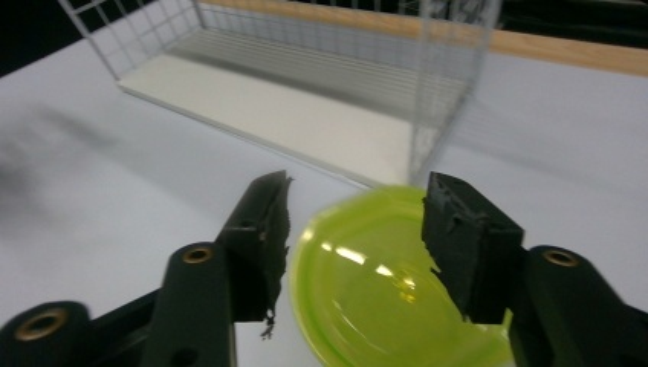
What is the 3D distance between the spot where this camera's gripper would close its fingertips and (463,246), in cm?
4.3

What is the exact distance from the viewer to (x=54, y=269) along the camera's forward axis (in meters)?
0.258

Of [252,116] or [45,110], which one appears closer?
[252,116]

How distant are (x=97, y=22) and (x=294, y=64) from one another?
54.6cm

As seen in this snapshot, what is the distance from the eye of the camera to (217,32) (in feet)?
1.553

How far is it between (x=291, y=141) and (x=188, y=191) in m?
0.102

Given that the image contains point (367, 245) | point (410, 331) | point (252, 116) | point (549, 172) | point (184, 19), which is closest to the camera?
point (410, 331)

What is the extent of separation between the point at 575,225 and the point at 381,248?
15.2 centimetres

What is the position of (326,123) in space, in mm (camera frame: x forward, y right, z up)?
(309, 3, 57)

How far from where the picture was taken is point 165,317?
5.4 centimetres

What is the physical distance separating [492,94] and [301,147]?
0.198 m

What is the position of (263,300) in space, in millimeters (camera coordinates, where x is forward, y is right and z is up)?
(78, -14, -27)

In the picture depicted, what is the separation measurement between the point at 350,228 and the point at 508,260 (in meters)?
0.110

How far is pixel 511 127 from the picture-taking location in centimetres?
29.1

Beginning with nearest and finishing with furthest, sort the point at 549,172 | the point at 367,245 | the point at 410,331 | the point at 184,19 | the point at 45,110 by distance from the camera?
the point at 410,331 → the point at 367,245 → the point at 549,172 → the point at 45,110 → the point at 184,19

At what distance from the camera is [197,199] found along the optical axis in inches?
11.34

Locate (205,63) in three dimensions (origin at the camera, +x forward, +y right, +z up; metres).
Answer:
(0.419, -0.148, 0.154)

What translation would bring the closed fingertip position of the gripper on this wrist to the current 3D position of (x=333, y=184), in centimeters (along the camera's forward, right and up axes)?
(16.6, 0.0, 0.8)

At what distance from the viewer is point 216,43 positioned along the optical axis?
0.452 m

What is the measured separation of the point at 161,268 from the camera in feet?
0.809

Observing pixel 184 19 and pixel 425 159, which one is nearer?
pixel 425 159

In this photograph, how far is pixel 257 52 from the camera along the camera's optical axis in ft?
1.373

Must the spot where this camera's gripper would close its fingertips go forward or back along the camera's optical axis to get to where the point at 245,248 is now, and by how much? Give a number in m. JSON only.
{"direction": "back", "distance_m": 0.039}

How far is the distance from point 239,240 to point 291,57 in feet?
1.203

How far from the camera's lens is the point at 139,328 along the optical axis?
65 millimetres

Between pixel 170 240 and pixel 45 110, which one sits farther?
pixel 45 110

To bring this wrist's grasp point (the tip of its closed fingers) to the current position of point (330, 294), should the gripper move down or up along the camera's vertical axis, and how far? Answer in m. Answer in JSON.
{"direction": "down", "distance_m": 0.043}
